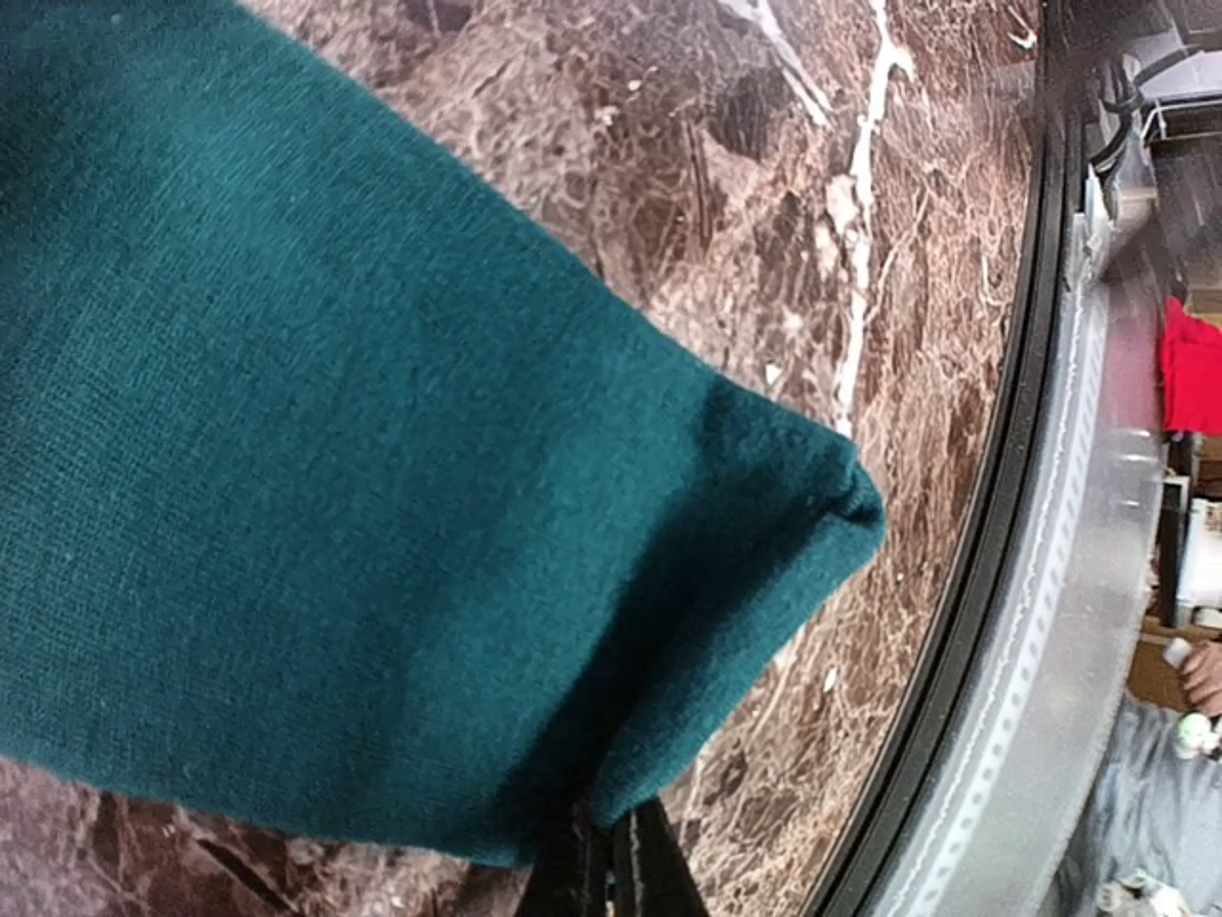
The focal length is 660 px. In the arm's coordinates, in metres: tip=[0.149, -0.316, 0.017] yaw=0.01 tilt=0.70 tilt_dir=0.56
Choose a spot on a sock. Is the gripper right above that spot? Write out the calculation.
Sock: at (346, 440)
Going straight down, the gripper lands at: (587, 787)
Offset right in the picture ≈ -0.032 m
Offset up in the picture ≈ 0.055 m
Picture right, in the arm's axes = (cos(yaw), sin(yaw)) = (cos(0.01), sin(0.01)) = (1.000, 0.010)
Picture up, in the arm's axes = (-sin(yaw), cos(yaw)) = (-0.010, 1.000)
Move = offset right × picture right + offset up × picture up = -0.032 × (1.000, 0.010) + 0.055 × (-0.010, 1.000) = (-0.033, 0.055) m
Goal = tip + move = (0.149, -0.316) + (-0.033, 0.055) = (0.116, -0.261) m
Distance to move = √((-0.033)² + 0.055²) = 0.064 m
Lined up (within 0.02 m)? 0.064 ≥ 0.02, so no
